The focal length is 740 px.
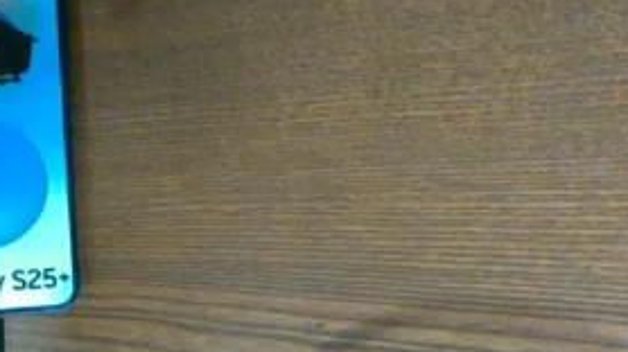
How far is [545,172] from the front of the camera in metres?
0.246

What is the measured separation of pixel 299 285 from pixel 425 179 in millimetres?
61

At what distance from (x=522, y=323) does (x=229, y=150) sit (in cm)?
12.4

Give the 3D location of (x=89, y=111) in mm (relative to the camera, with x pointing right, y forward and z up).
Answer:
(-97, 310, 28)

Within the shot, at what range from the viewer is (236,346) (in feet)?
0.930

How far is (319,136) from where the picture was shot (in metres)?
0.273

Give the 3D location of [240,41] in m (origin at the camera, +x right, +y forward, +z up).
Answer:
(-0.029, 0.286, 0.052)

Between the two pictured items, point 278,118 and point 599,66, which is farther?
point 278,118

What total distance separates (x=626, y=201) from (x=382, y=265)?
0.263ft

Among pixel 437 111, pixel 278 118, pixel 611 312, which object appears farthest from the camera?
pixel 278 118

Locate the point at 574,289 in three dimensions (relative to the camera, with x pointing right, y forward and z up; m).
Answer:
(0.082, 0.242, -0.037)

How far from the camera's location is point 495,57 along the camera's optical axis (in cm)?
25.2

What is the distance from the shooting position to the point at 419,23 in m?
0.261

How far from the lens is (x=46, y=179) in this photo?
0.305 m

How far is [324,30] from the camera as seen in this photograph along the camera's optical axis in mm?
274

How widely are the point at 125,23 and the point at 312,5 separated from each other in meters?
0.084

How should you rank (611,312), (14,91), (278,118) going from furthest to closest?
1. (14,91)
2. (278,118)
3. (611,312)

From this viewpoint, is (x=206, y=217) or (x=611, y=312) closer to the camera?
(x=611, y=312)

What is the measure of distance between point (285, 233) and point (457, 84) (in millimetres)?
81

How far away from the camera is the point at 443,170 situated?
10.12 inches

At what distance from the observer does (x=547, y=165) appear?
0.805 feet

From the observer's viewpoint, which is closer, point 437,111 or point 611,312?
point 611,312

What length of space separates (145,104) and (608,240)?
18.0cm
